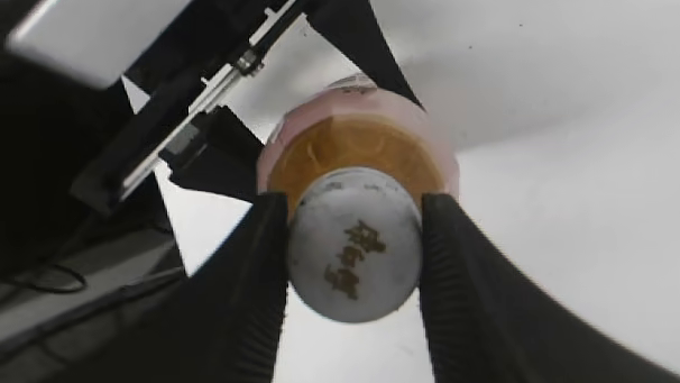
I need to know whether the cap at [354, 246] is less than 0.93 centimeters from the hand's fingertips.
nope
